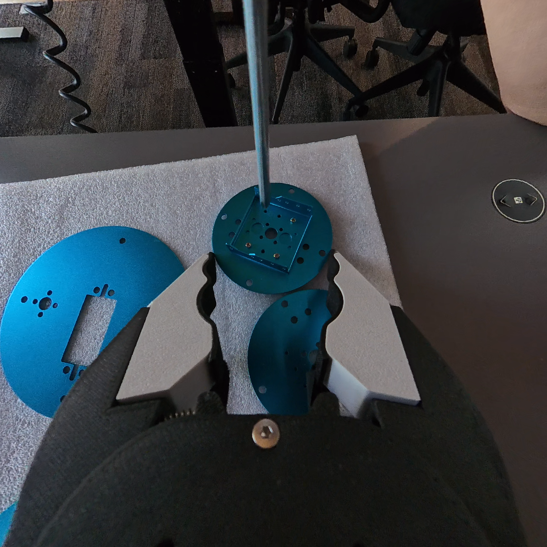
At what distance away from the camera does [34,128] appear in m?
1.073

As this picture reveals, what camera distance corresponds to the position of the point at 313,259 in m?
0.144

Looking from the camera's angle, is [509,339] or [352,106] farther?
[352,106]

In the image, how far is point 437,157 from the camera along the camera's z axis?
172 mm

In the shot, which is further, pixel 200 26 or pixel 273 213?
pixel 200 26

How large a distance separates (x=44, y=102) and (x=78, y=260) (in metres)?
1.593

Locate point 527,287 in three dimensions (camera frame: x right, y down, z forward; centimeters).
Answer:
(16.2, 0.9, 14.6)

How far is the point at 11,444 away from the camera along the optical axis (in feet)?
0.426

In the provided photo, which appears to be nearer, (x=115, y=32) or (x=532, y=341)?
(x=532, y=341)

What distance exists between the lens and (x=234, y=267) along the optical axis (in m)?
0.144

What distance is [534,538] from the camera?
0.115 metres

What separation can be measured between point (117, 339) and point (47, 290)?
121 mm

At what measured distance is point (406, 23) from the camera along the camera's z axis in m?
0.637

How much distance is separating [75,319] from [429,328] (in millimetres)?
222

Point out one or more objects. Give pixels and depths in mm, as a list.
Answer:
- grey bench (458, 266): 151 mm
- blue square bracket (271, 234): 153 mm
- large blue plate (59, 319): 146 mm

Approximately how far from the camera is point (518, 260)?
0.151 meters

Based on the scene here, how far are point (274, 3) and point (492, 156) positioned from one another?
1100 mm

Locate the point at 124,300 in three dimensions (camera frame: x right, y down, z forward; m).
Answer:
(-0.096, 0.017, 0.147)
